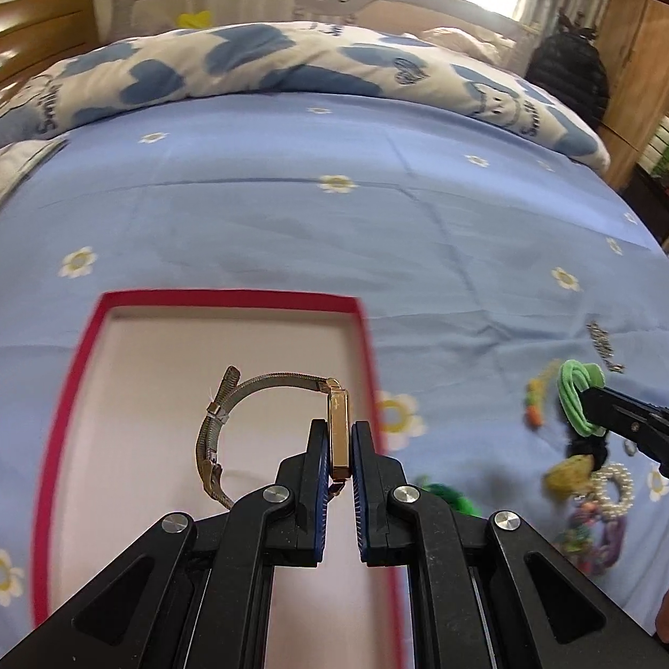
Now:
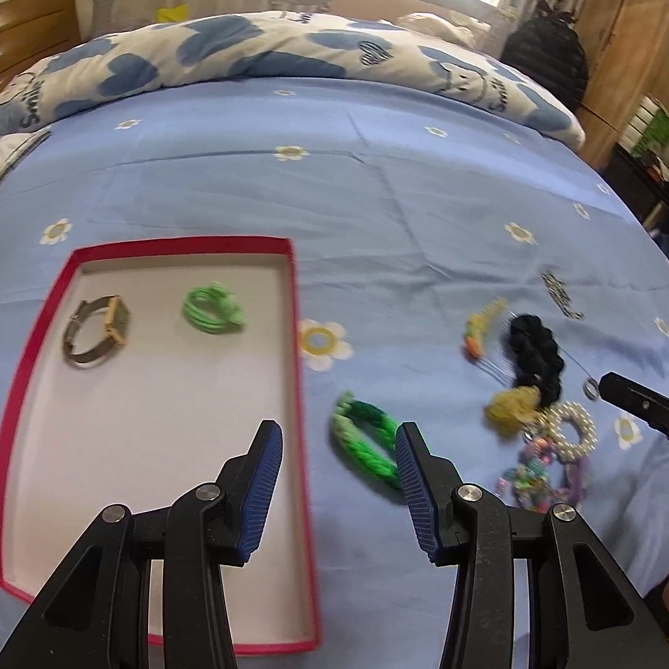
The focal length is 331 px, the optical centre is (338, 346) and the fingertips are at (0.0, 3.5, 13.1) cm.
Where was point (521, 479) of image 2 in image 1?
[571, 543]
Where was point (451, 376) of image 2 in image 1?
[516, 448]
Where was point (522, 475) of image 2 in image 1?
[572, 539]
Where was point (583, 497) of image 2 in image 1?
[622, 554]
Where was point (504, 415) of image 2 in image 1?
[560, 484]
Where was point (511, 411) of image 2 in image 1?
[568, 481]
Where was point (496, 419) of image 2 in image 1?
[552, 487]
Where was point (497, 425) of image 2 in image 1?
[553, 493]
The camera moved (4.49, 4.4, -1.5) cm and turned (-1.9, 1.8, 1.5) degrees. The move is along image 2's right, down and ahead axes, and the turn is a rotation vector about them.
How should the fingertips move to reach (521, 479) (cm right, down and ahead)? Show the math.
In image 1: (571, 543)
Lens distortion: too large to triangulate
Depth: about 19.7 cm
Right of the camera: about 13.1 cm
Down from the camera: about 9.5 cm
From the fingertips = (right, down, depth) - fingertips = (13.1, 9.5, 19.7) - (0.0, 3.5, 13.1) = (13.1, 6.0, 6.6) cm
Would the fingertips close on that exact spot? no
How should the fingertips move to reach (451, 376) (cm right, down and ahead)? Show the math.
In image 1: (516, 448)
Lens distortion: too large to triangulate
Depth: about 24.5 cm
Right of the camera: about 8.8 cm
Down from the camera: about 2.3 cm
From the fingertips = (right, down, depth) - fingertips = (8.8, 2.3, 24.5) - (0.0, 3.5, 13.1) = (8.8, -1.2, 11.4) cm
Would the fingertips close on that exact spot? no
